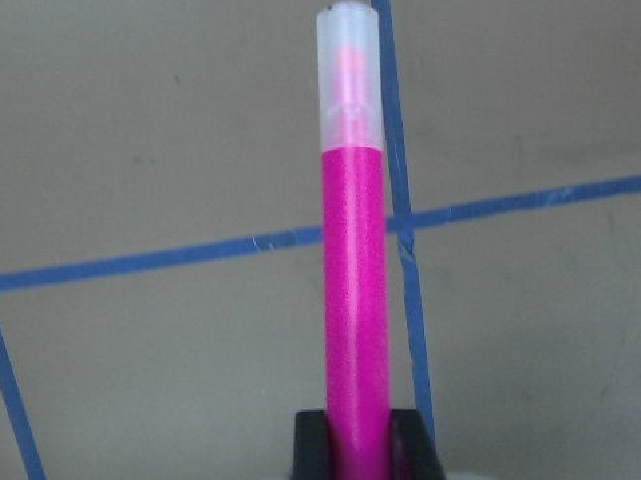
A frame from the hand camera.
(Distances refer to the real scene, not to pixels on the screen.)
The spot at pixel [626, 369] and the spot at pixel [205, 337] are 26.0 centimeters apart.
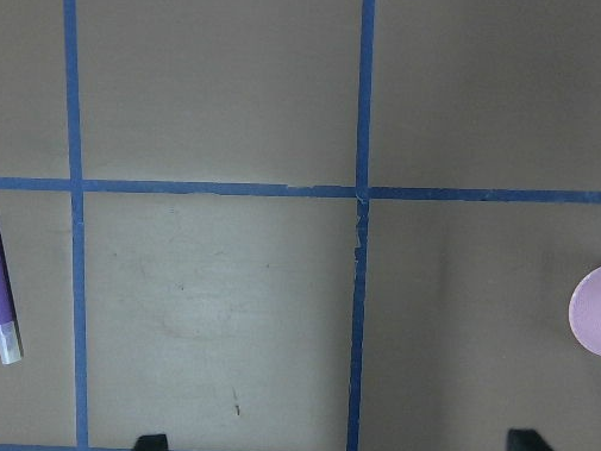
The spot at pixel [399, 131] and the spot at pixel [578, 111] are 14.7 centimeters apart.
